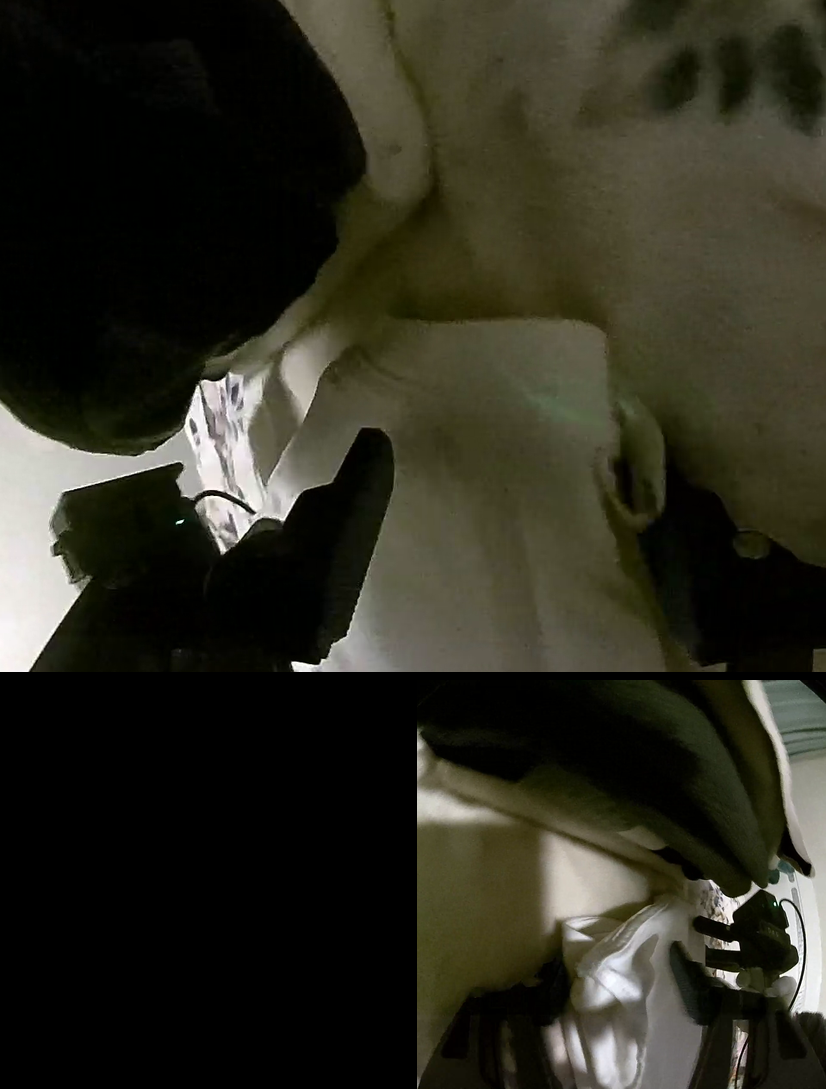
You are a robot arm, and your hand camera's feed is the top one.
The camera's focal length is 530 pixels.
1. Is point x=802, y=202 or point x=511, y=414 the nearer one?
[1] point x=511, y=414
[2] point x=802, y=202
[2] point x=802, y=202
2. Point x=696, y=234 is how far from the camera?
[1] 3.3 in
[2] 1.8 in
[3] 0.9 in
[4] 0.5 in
[1] 3.3 in
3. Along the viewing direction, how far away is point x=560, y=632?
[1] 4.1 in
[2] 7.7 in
[1] 4.1 in
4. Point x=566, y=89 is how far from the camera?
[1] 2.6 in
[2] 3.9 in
[2] 3.9 in
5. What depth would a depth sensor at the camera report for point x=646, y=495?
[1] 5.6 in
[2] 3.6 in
[2] 3.6 in
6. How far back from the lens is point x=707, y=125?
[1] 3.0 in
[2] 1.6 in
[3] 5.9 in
[1] 3.0 in
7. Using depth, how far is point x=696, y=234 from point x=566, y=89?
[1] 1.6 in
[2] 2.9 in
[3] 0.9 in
[1] 1.6 in
